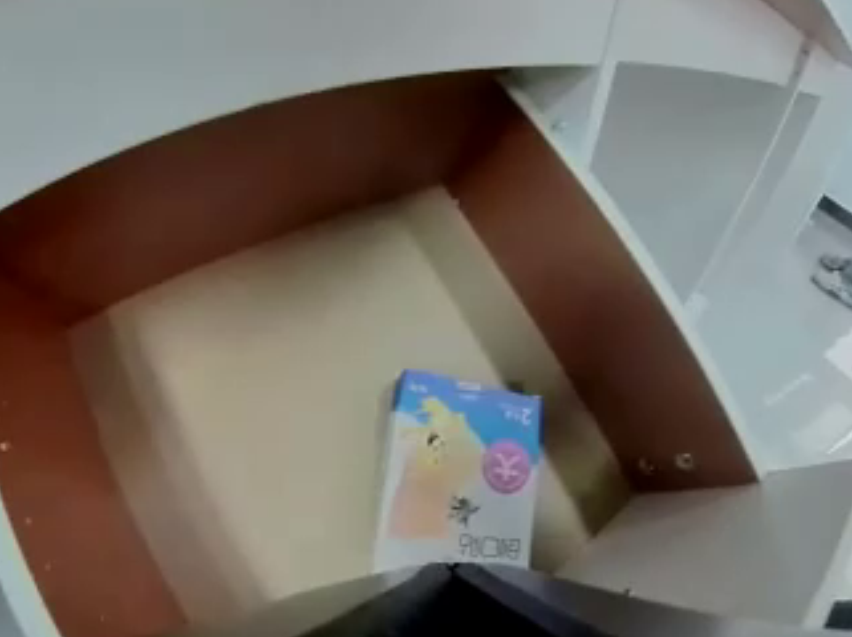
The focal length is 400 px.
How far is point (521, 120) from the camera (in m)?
0.205
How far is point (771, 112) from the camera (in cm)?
43.4
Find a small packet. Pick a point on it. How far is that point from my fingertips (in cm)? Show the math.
Where the fingertips would meet: at (482, 555), depth ≈ 11.0 cm
Small packet: at (465, 468), depth ≈ 21.2 cm
Ahead = object depth − fingertip depth = 21.2 − 11.0 = 10.2 cm
Right of the fingertips ≈ -0.2 cm
Down from the fingertips ≈ -0.1 cm
Distance = √(ahead² + right² + down²) = √(10.2² + (-0.2)² + (-0.1)²) = 10.2 cm
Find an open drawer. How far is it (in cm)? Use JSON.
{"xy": [250, 407], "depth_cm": 20.3}
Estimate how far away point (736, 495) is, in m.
0.184
